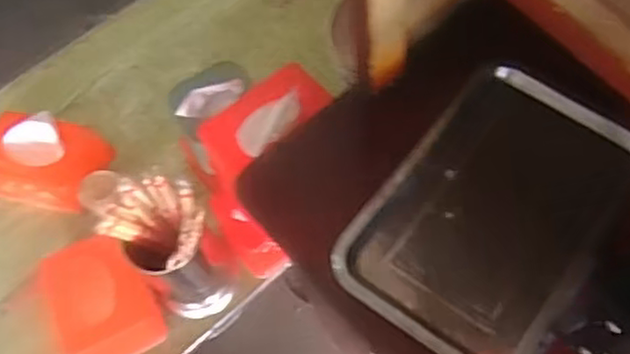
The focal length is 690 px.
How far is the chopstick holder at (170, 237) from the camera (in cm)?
84.5
